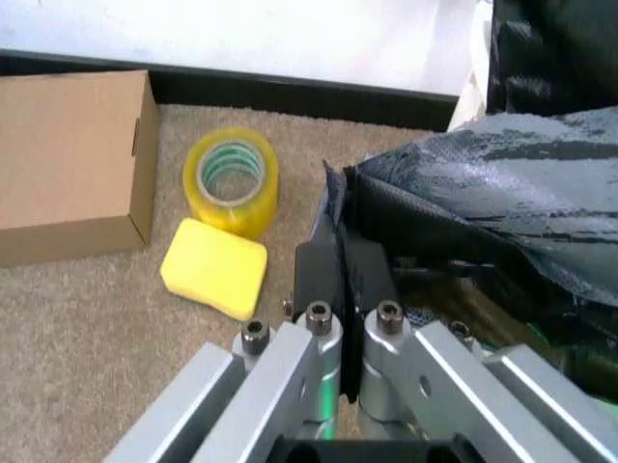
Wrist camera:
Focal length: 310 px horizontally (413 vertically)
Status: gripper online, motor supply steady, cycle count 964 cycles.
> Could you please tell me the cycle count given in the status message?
964 cycles
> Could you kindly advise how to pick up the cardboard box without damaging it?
Hold it by opposite sides with a gentle, even grip so the cardboard doesn't crush.
> Could you estimate how far the point at <20, 209> is from the camera (centimetres)? Reply in plain English.
34.3 cm from the camera.
> I need to know which of the point at <351, 63> and the point at <218, 217> is farther from the camera. Reply in plain English.
the point at <351, 63>
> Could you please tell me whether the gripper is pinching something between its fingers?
Yes, black plastic-like material.
> Which has the larger distance to the camera, the tape roll at <231, 179> or the yellow sponge at <213, 267>? Reply in plain English.
The tape roll, by depth.
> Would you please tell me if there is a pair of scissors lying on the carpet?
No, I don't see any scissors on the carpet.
